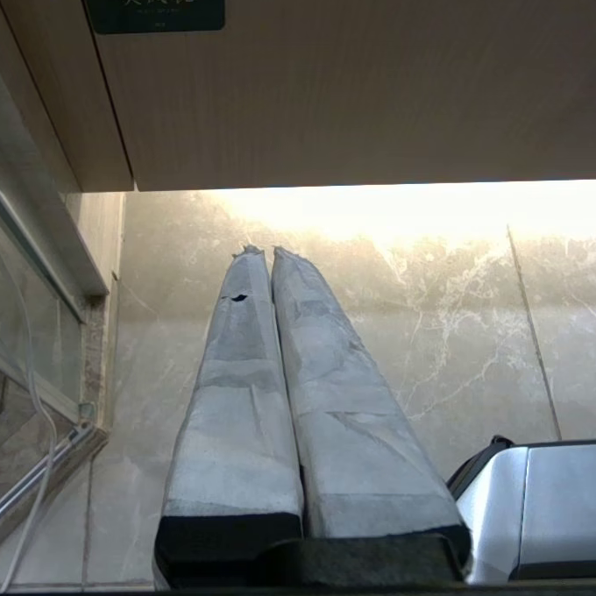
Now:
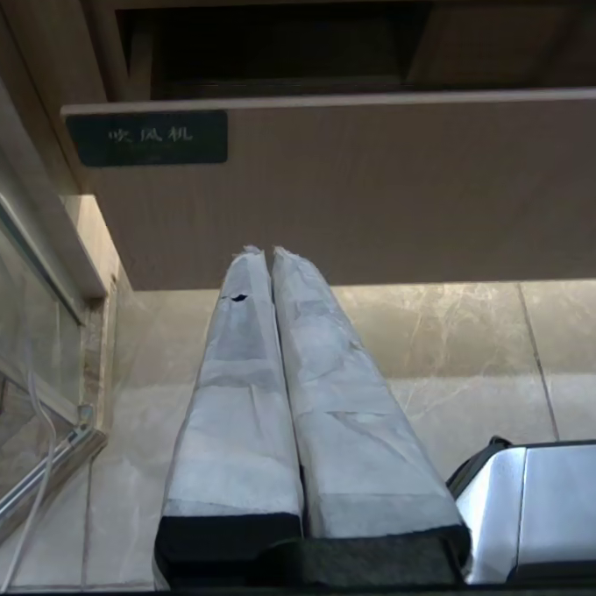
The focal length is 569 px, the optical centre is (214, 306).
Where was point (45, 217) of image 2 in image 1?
[45, 215]
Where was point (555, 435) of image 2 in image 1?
[557, 434]
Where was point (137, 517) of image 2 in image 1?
[137, 516]
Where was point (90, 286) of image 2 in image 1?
[91, 283]
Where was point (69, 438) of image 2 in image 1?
[70, 436]
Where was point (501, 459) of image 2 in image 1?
[503, 459]
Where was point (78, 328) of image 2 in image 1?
[79, 326]
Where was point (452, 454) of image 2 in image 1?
[453, 454]
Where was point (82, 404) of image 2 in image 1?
[83, 402]
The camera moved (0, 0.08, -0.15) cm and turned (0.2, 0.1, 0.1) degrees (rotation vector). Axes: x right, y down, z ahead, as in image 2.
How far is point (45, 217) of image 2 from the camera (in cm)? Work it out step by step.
Same point in image 1: (45, 215)
Lens distortion: small
Corrected for the turn = (45, 215) rotated by (-0.2, -0.1, -0.1) degrees = (44, 217)
Shift in x = 44 - 45 = -1 px, too small to triangulate
Depth: about 57.2 cm
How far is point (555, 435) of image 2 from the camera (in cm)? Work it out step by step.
Same point in image 1: (557, 434)
Lens distortion: small
Corrected for the turn = (557, 434) rotated by (-0.2, -0.1, -0.1) degrees = (556, 435)
Shift in x = 556 - 555 = 1 px, too small to triangulate
Depth: about 71.9 cm
